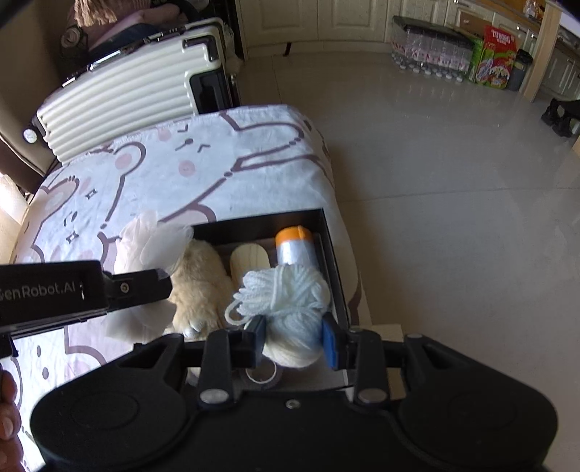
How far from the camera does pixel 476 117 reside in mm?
797

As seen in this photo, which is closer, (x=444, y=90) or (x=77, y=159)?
(x=77, y=159)

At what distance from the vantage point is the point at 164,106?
0.459 m

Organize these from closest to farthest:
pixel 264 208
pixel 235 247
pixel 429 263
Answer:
1. pixel 235 247
2. pixel 264 208
3. pixel 429 263

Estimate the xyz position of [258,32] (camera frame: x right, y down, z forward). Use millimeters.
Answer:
(-175, -1034, 952)

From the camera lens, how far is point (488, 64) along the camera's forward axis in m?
0.850

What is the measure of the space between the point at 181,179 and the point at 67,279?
378 mm

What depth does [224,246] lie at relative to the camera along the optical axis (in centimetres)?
30.6

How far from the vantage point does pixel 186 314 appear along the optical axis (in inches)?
8.59

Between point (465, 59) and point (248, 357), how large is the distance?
1482 mm

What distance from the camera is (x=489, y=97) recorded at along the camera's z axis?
2.997 ft

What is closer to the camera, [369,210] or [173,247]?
[173,247]

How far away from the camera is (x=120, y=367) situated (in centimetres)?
6.1

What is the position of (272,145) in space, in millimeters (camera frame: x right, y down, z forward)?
(-39, -179, 430)

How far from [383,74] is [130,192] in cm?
108.8

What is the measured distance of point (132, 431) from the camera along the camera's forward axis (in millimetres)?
39

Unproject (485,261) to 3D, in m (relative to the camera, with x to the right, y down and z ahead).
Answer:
(0.429, 0.022, 0.499)

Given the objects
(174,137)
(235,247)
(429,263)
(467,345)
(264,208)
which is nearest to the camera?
(235,247)

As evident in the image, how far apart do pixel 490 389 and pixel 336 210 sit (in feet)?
1.137

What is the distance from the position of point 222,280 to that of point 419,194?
1.742 feet

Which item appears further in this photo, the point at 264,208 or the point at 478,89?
the point at 478,89

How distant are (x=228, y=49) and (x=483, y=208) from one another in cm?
72.0

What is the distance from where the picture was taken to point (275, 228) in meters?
0.296
